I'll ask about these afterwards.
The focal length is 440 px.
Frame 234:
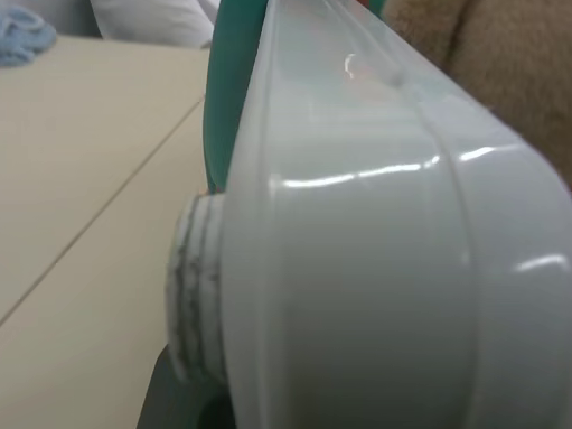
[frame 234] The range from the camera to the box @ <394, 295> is 1.9 in.
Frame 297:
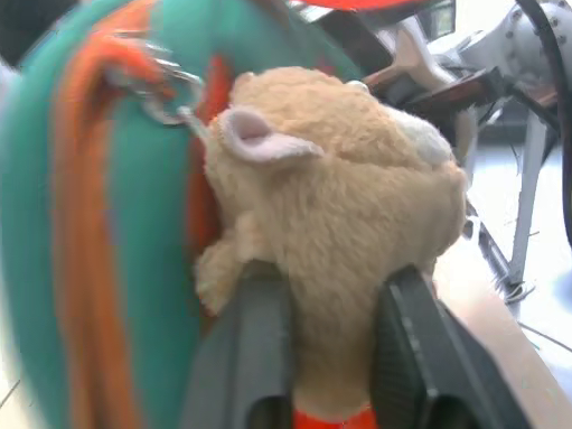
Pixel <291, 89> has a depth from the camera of 3.8 in.
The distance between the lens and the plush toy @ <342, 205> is 3.2 in.
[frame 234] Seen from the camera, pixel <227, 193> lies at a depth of 2.4 in.
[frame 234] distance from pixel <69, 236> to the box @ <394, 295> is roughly 13.4 in
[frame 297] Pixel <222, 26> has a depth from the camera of 4.6 in.
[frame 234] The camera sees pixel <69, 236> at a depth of 13.2 in.
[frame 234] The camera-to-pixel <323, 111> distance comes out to 2.7 in.
